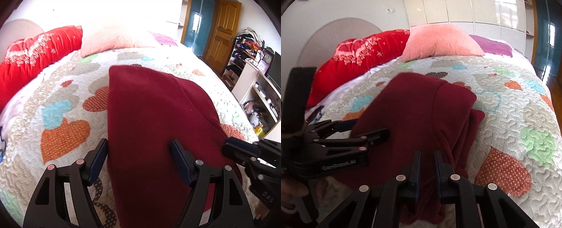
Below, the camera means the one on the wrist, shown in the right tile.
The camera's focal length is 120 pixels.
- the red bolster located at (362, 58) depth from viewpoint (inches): 21.5
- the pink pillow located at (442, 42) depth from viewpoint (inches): 19.1
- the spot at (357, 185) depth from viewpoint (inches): 4.8
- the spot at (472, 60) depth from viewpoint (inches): 17.8
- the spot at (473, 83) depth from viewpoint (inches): 12.5
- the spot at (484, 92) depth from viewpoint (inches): 10.9
